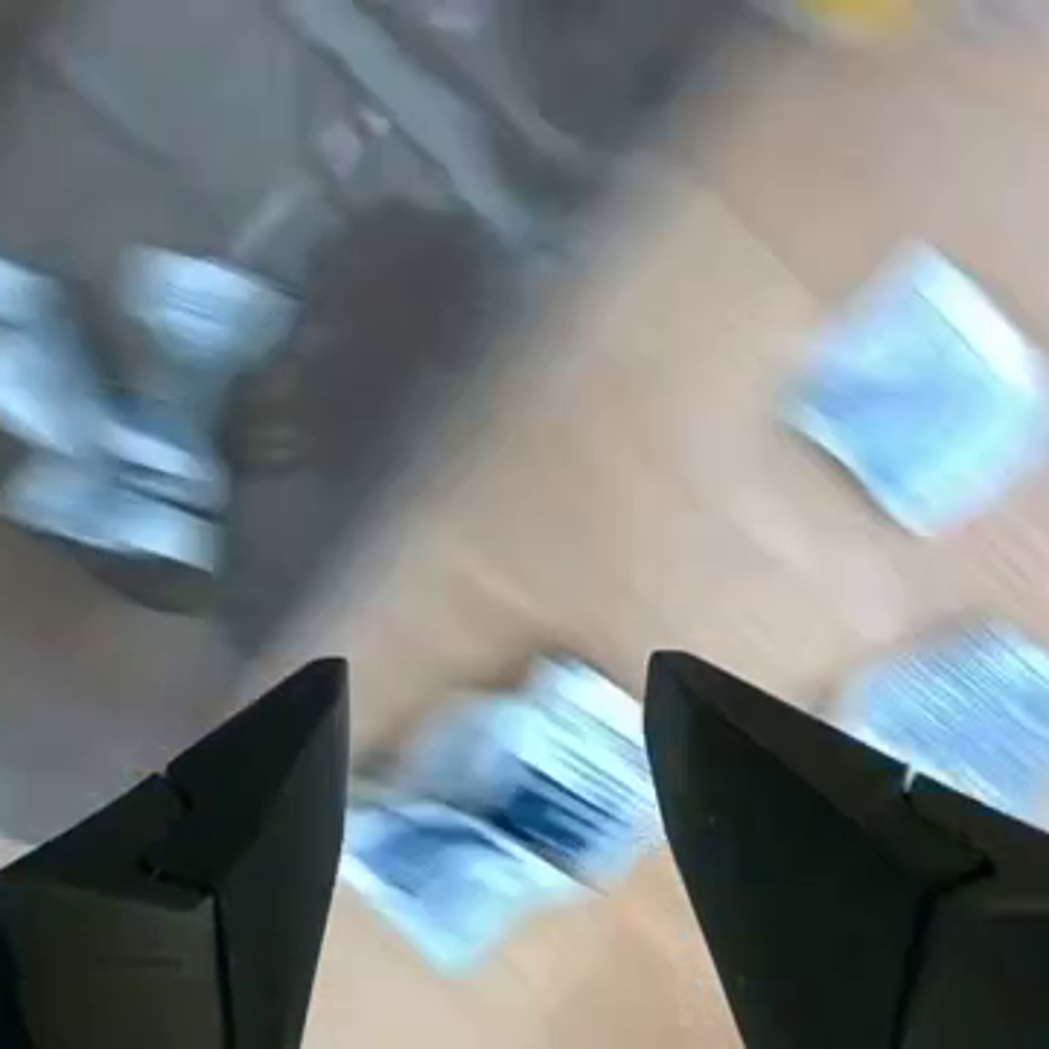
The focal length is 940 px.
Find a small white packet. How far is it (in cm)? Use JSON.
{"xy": [928, 406], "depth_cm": 20.5}
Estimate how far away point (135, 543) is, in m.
0.224
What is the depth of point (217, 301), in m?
0.209
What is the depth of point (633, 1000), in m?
0.250
